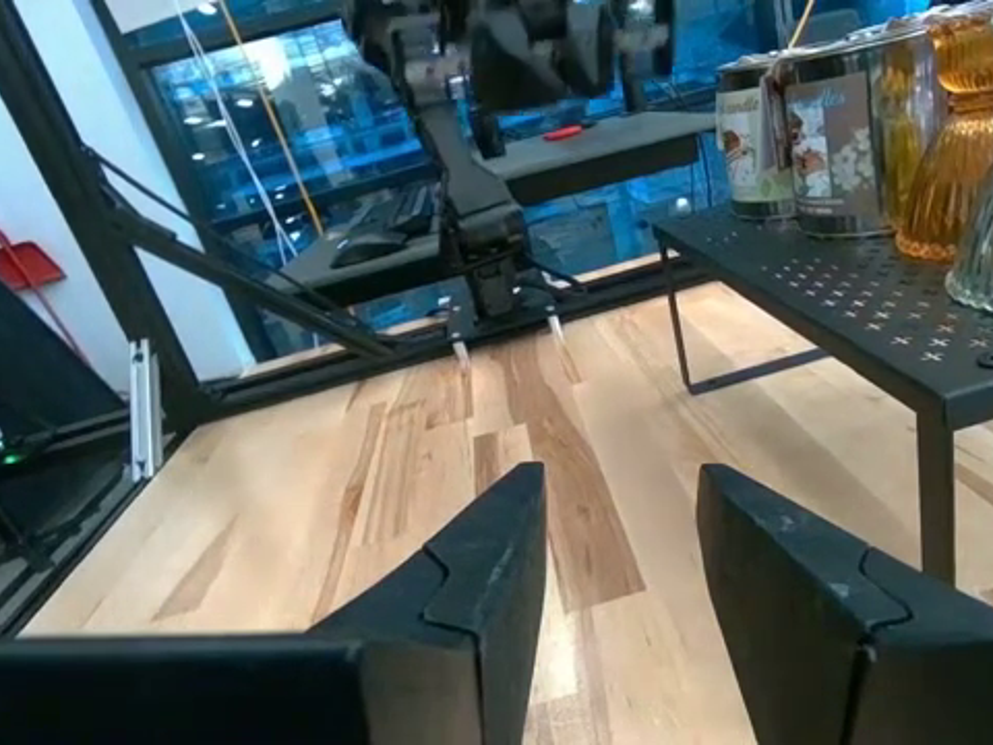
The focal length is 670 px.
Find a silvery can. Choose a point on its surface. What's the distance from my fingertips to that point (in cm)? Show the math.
Where the fingertips would meet: pixel (635, 490), depth ≈ 10.9 cm
Silvery can: pixel (751, 133), depth ≈ 36.9 cm
Ahead = object depth − fingertip depth = 36.9 − 10.9 = 26.0 cm
Right of the fingertips ≈ 9.0 cm
Down from the fingertips ≈ -15.2 cm
Straight-line distance = √(ahead² + right² + down²) = √(26.0² + 9.0² + (-15.2)²) = 31.4 cm
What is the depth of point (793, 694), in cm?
7.3
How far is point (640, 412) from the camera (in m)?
0.511
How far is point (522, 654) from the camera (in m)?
0.081
